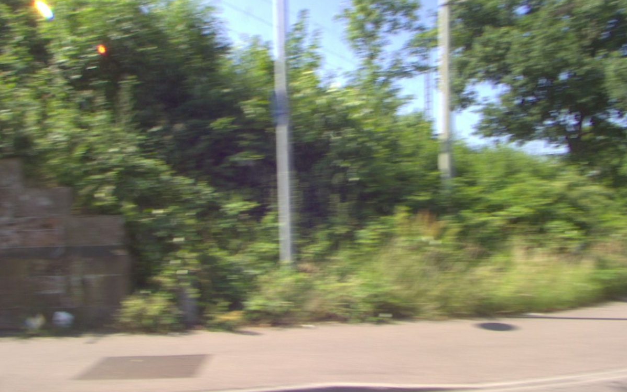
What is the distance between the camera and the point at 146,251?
7.73 m

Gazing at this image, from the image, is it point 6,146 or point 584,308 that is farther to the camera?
point 584,308

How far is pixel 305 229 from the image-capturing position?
9.51 m

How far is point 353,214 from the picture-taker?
10.1 metres

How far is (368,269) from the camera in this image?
8.52 m

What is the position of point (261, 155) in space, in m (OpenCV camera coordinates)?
(-1.02, -0.75, 10.23)

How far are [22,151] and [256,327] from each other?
450 cm

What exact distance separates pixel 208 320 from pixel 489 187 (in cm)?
872

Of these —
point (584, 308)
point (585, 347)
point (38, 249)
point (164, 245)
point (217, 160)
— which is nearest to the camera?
point (585, 347)

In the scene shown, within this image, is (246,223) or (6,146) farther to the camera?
(246,223)

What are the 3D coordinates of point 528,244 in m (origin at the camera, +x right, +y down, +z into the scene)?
(4.58, 1.00, 11.10)

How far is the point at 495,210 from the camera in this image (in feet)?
38.2

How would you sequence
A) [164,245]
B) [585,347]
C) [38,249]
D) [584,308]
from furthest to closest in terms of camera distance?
[584,308]
[164,245]
[38,249]
[585,347]

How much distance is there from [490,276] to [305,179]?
3.98 meters

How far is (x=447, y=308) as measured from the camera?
8.27 m

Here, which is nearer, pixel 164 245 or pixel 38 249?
pixel 38 249

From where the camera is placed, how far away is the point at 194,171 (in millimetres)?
10591

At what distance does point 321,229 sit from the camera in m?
9.73

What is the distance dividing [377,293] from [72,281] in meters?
4.60

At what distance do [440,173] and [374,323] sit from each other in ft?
21.0

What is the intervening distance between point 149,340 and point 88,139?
4179 millimetres

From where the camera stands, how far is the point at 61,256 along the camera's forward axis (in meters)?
7.54

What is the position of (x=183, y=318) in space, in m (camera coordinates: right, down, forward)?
(-1.92, 1.72, 7.37)
